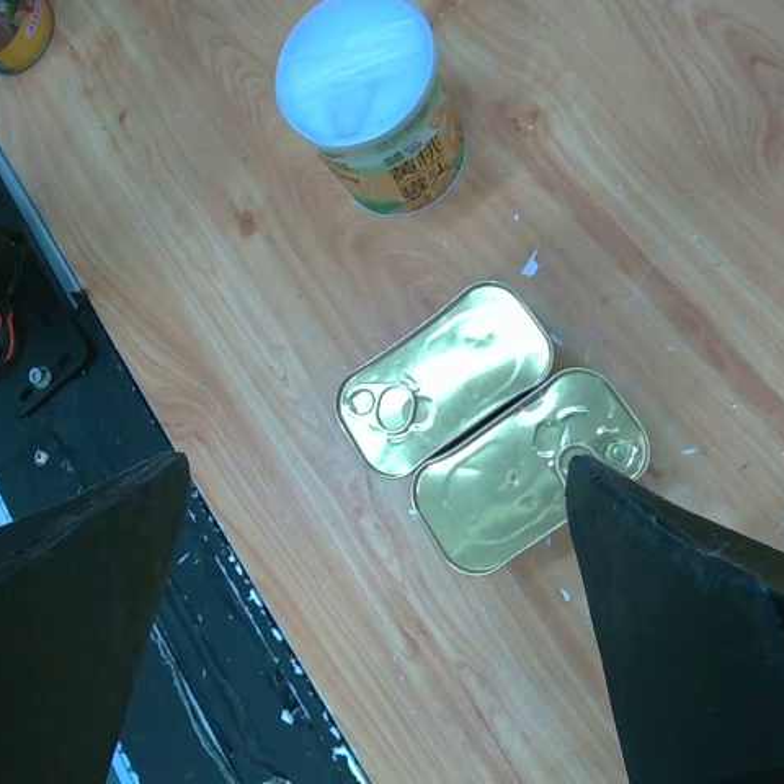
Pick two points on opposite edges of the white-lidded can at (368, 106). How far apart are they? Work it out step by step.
Real span ≈ 6.8 cm
Endpoints: (294, 129), (441, 84)
Span in the image = √((441 - 294)² + (129 - 84)²) = 154 px
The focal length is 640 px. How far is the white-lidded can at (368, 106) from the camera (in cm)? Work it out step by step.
Distance = focal length × real span / span in the image = 640 × 6.8 / 154 = 28.3 cm
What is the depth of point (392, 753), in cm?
31.8
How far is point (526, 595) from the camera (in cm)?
31.1
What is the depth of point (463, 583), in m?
0.32
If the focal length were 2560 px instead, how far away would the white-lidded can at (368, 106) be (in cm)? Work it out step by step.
Distance = focal length × real span / span in the image = 2560 × 6.8 / 154 = 113.0 cm
